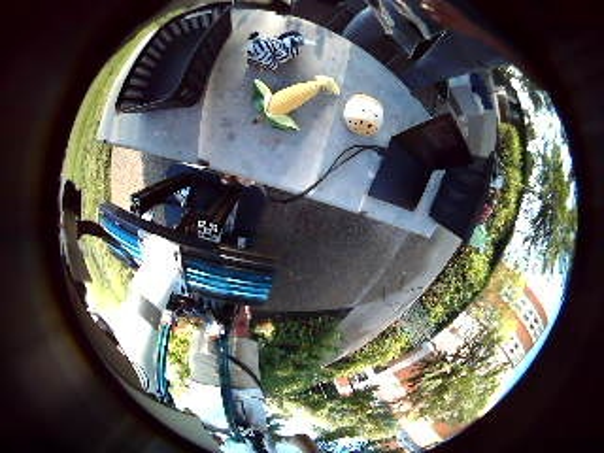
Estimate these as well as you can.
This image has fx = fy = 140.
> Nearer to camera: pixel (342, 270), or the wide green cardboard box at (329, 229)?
Not in frame.
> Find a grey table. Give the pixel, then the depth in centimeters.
(227, 133), 33.1 cm
